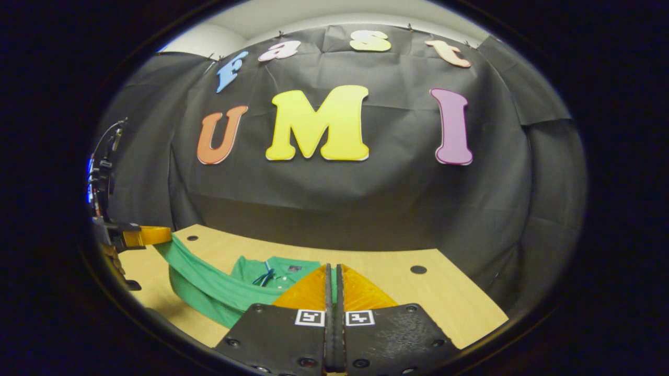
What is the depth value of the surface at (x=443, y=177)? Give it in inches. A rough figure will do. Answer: 18
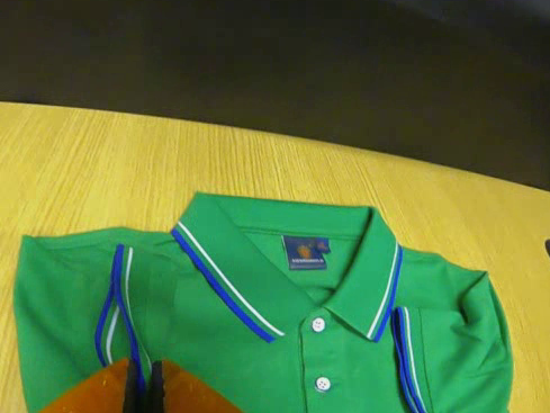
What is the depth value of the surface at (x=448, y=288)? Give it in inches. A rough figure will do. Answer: 10
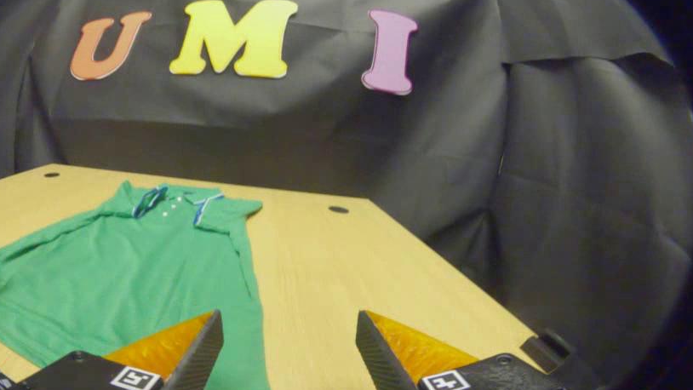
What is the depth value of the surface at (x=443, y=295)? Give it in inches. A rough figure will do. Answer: 15
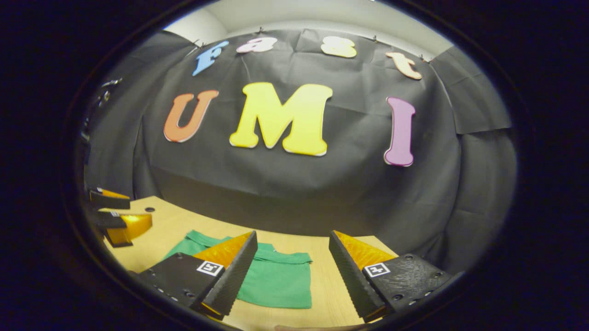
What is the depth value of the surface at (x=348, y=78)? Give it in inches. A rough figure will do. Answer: 19
